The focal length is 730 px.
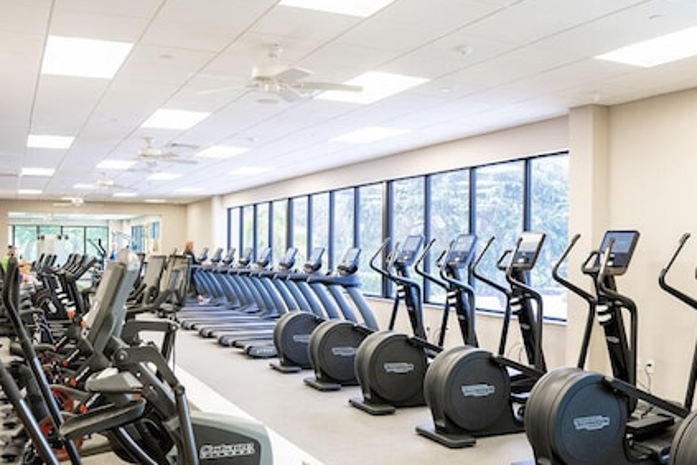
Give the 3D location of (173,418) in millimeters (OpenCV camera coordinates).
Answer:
(-650, 692, 2721)

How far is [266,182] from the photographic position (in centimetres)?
1544

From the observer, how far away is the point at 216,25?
4988mm

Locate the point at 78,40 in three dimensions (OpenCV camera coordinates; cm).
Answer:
(-195, -138, 542)

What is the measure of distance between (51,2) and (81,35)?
66cm

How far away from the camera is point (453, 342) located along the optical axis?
931cm

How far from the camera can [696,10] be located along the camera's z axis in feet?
14.8

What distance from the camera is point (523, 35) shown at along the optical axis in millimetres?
5117

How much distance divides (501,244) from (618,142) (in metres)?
2.44

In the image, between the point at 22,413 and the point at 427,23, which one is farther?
the point at 427,23

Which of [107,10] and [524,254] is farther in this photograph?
[524,254]

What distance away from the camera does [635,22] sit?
15.6ft

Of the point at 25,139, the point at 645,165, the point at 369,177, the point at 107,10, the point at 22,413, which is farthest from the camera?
the point at 369,177

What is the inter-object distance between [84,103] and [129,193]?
10.5m

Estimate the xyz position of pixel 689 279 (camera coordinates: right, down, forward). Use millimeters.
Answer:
(3015, 416, 6391)

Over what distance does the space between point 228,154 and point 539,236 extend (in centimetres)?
635

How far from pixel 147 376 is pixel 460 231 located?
25.2ft

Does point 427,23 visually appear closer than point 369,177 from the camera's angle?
Yes

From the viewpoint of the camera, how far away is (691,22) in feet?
15.5

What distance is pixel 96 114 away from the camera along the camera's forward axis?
8.11 m

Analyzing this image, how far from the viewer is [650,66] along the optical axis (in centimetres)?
582

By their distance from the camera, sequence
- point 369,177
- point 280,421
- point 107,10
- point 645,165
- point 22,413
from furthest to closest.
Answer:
point 369,177, point 645,165, point 280,421, point 107,10, point 22,413

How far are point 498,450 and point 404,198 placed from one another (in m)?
6.49
